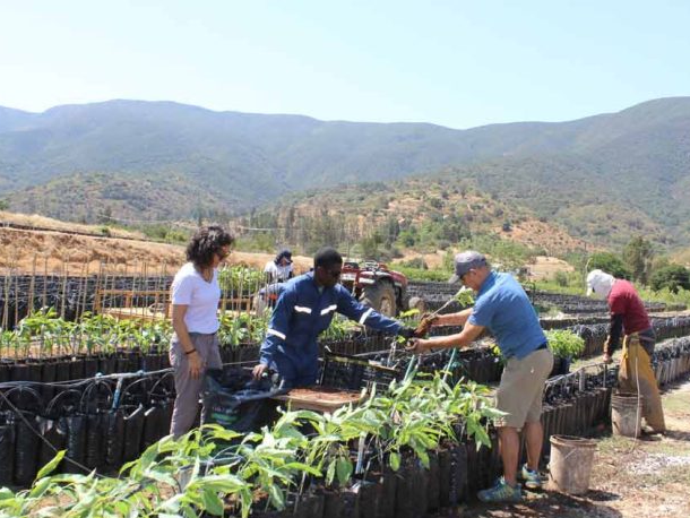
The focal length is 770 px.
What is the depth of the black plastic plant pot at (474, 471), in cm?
505.1
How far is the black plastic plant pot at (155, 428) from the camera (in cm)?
572.3
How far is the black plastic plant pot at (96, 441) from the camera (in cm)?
524.6
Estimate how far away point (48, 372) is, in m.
7.062
